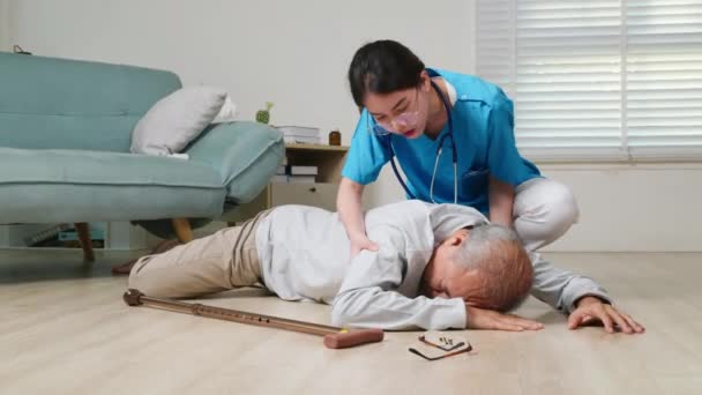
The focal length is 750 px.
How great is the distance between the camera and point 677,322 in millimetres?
1568

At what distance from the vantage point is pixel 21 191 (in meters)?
2.13

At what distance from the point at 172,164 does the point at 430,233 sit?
3.90 feet

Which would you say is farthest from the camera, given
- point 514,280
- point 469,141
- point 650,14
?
point 650,14

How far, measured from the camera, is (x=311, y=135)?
3.37 m

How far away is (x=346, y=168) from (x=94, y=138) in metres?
1.48

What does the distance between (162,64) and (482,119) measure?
8.06 feet

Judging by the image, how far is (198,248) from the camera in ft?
6.22

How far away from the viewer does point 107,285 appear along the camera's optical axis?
226 centimetres

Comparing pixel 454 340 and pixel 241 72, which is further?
pixel 241 72

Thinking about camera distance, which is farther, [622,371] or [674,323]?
[674,323]

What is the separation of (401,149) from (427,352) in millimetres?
745

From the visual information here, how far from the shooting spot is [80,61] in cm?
306

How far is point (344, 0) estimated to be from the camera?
369 cm

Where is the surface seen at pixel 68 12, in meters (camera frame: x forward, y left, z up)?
(3.88, 1.46, 0.96)

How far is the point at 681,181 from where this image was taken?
11.4 ft

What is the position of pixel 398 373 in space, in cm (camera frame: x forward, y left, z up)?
(112, -7, -26)

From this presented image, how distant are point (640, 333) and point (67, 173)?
1615 millimetres

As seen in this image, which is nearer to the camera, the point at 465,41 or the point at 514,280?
the point at 514,280

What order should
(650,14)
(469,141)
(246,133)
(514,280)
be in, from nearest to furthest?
1. (514,280)
2. (469,141)
3. (246,133)
4. (650,14)

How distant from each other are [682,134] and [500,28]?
98 centimetres

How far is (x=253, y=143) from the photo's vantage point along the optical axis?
2.52 metres

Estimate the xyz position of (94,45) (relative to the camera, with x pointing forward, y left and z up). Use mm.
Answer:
(3865, 1327, 784)
